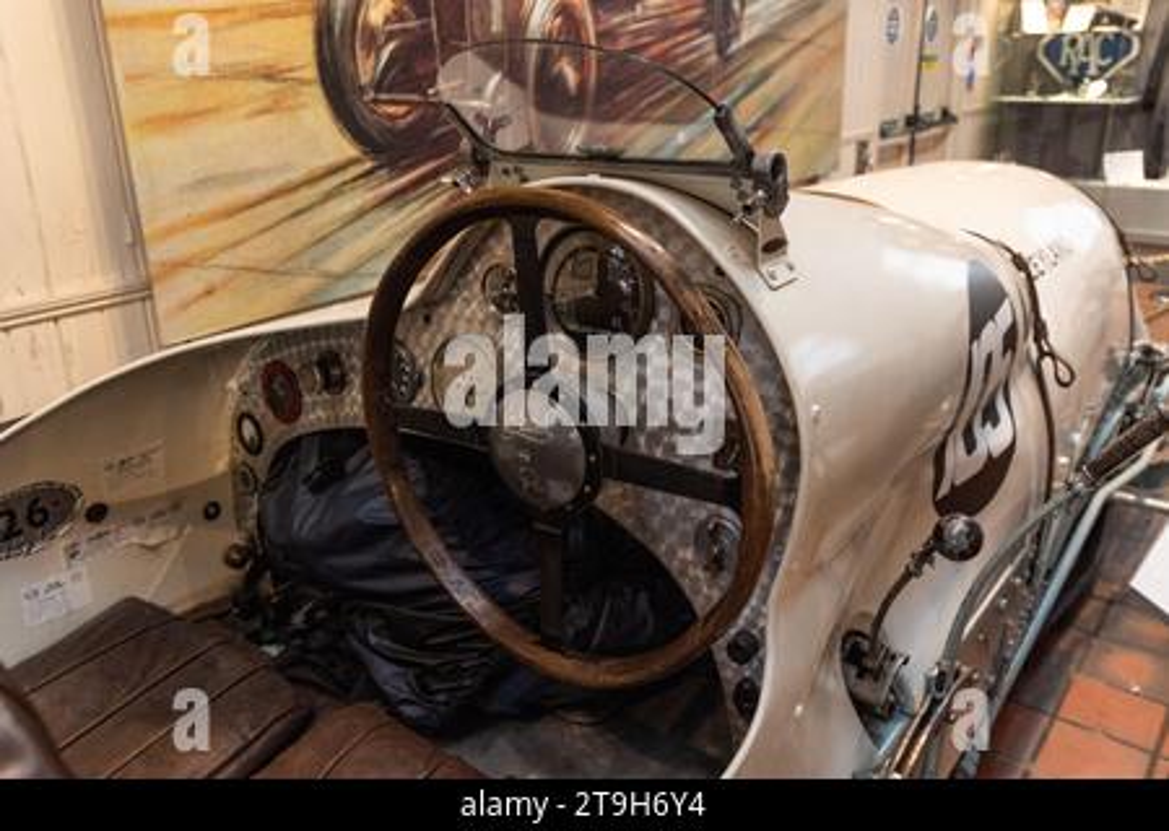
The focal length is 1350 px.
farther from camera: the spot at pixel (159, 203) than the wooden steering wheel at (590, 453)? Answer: Yes.
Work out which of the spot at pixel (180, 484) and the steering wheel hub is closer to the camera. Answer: the steering wheel hub
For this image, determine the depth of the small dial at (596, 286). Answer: The small dial at (596, 286) sits about 1.15 m away.
